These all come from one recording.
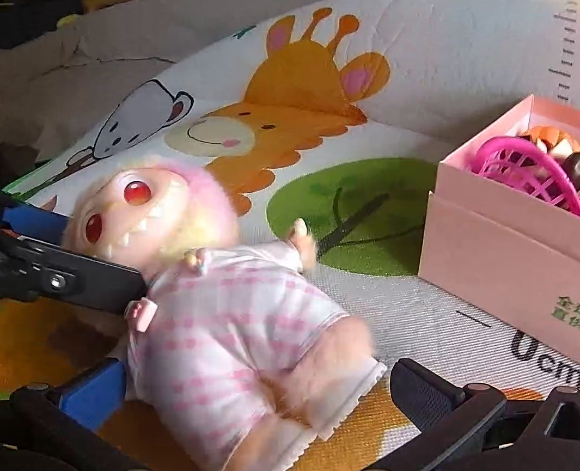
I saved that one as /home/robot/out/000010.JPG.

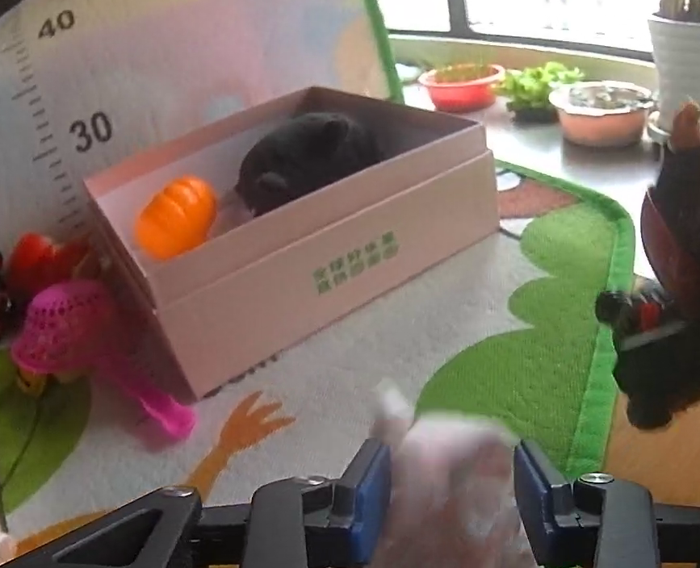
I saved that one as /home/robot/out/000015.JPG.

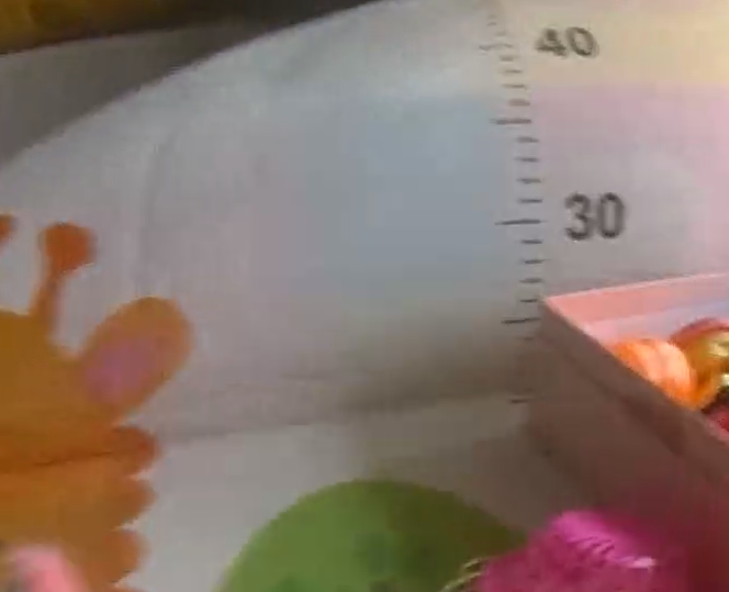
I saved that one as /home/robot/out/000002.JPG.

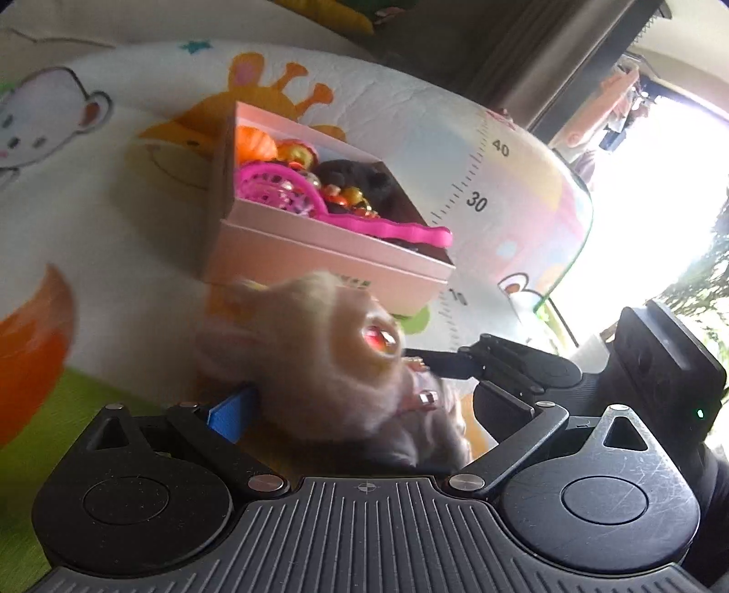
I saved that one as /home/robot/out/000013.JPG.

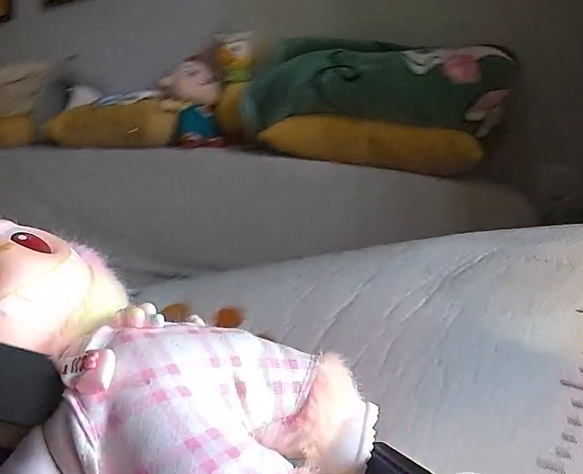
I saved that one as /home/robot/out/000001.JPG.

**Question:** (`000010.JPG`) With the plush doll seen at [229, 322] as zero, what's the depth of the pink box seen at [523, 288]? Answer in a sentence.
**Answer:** The pink box seen at [523, 288] is farther from the camera than the plush doll seen at [229, 322] by 0.044 m.

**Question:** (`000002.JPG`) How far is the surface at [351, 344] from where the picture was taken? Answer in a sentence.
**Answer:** Looking through the camera, the surface at [351, 344] is about 0.400 m away.

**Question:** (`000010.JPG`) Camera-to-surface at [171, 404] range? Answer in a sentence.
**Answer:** The z-distance from the camera to the surface at [171, 404] is 0.112 m.

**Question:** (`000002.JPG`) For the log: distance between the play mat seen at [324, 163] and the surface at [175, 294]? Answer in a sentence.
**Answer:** In the real scene, the play mat seen at [324, 163] and the surface at [175, 294] are separated by 0.093 m, point to point.

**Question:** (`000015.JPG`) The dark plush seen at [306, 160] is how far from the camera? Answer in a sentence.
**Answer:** From the lens, the dark plush seen at [306, 160] is about 0.363 m away.

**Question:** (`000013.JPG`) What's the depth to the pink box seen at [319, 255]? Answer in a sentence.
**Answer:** The camera is separated from the pink box seen at [319, 255] by 0.228 m.

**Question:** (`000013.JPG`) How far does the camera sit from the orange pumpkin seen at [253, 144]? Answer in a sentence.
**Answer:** The camera is separated from the orange pumpkin seen at [253, 144] by 0.282 m.

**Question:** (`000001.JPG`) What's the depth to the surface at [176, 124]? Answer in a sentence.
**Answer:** The surface at [176, 124] appears at a camera distance of 1.207 m.

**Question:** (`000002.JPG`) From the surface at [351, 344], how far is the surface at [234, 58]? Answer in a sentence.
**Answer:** distance from the surface at [351, 344] to the surface at [234, 58] is roughly 0.191 m

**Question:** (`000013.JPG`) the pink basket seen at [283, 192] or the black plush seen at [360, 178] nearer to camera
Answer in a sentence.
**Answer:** Comparing the pink basket seen at [283, 192] with the black plush seen at [360, 178], the nearer to the camera is the pink basket.

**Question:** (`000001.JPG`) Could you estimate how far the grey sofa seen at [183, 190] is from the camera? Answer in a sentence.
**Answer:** The distance between the lens and the grey sofa seen at [183, 190] is 1.158 m.

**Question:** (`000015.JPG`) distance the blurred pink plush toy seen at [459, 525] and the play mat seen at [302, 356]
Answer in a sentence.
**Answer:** A string stretched from the blurred pink plush toy seen at [459, 525] to the play mat seen at [302, 356] would measure 0.171 m.

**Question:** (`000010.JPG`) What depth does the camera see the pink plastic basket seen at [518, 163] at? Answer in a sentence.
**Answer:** The distance between the lens and the pink plastic basket seen at [518, 163] is 0.169 m.

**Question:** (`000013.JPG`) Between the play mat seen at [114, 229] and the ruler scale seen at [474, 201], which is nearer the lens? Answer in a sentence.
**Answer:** Of the play mat seen at [114, 229] and the ruler scale seen at [474, 201], the one nearer the lens is the play mat.

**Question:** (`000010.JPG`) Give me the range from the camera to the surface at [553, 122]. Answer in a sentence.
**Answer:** Along the camera's viewing axis, the surface at [553, 122] is 0.273 m out.

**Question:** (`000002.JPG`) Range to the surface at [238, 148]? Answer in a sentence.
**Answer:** The camera sees the surface at [238, 148] at a depth of 0.397 m.

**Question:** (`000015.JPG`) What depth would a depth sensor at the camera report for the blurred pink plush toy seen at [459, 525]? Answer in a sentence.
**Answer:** From where the picture was taken, the blurred pink plush toy seen at [459, 525] is about 0.130 m away.

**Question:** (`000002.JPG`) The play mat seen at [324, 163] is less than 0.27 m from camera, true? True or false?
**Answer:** False.

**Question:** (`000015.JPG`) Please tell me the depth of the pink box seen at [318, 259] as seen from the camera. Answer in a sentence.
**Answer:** The distance between the camera and the pink box seen at [318, 259] comes out to 0.288 m.

